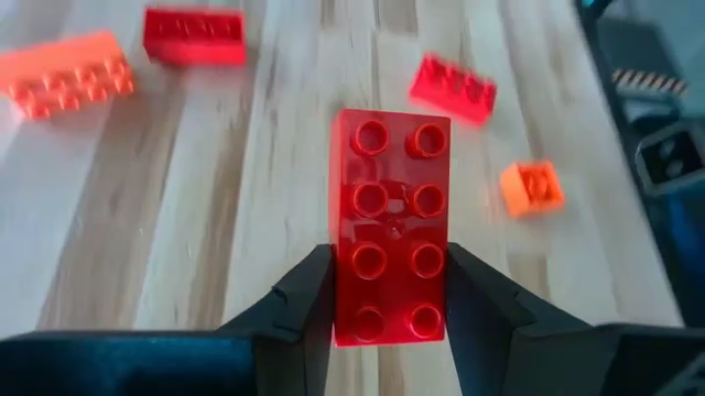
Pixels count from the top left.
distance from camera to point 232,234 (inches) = 8
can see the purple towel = no
